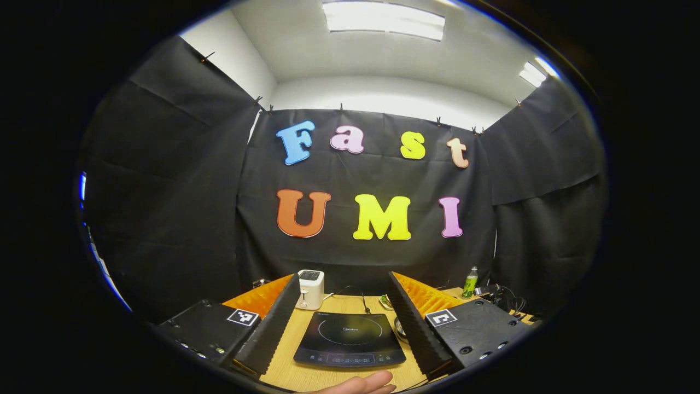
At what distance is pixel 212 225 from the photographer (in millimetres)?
695

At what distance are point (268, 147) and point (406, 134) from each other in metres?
0.984

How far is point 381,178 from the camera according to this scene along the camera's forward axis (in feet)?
3.491

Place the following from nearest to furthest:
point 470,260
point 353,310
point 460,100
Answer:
point 353,310, point 470,260, point 460,100

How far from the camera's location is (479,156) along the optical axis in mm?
1089

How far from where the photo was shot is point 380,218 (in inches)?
38.98

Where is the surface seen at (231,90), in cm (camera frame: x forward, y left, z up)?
(70.1, 74.6, 79.7)

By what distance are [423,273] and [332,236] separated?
23.53 inches

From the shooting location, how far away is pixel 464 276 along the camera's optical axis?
825 millimetres

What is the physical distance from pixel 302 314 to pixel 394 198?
2.783ft

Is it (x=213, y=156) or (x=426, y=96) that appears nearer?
(x=213, y=156)

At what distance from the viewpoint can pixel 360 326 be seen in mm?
419

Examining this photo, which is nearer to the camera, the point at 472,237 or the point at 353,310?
the point at 353,310

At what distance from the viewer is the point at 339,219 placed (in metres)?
0.975

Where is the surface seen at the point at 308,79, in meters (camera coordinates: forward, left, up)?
(1.903, 0.583, 1.973)

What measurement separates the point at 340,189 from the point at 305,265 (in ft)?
1.769

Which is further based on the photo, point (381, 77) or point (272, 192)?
point (381, 77)

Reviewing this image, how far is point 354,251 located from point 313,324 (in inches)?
21.57

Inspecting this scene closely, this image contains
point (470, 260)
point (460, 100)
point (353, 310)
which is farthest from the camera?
point (460, 100)

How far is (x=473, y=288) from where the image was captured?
57.3 centimetres

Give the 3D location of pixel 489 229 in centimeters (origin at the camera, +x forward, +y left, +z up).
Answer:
(89.6, -96.1, -22.4)

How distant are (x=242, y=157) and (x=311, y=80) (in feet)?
6.111

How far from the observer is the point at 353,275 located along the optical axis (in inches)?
35.12
